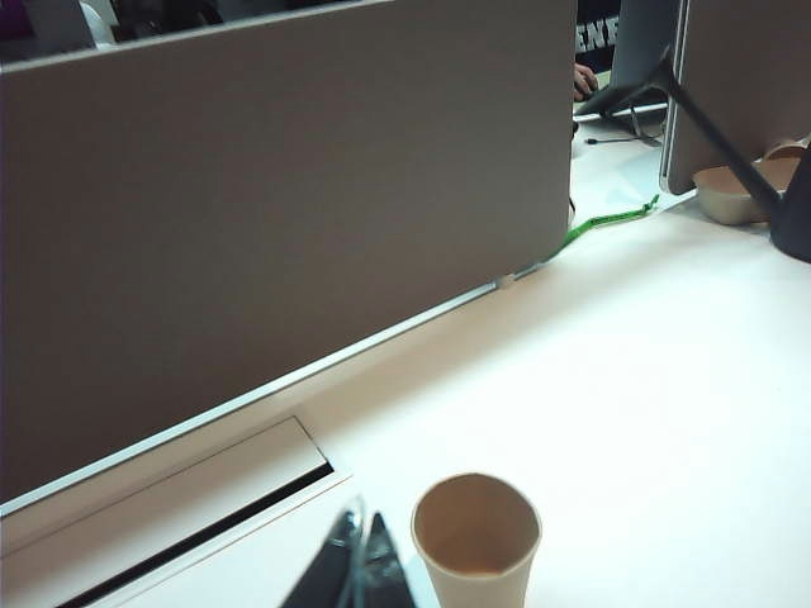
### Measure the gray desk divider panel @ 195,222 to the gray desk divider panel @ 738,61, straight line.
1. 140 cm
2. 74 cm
2

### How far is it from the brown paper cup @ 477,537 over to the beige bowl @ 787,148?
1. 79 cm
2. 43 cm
1

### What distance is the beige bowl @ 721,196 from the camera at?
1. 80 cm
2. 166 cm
1

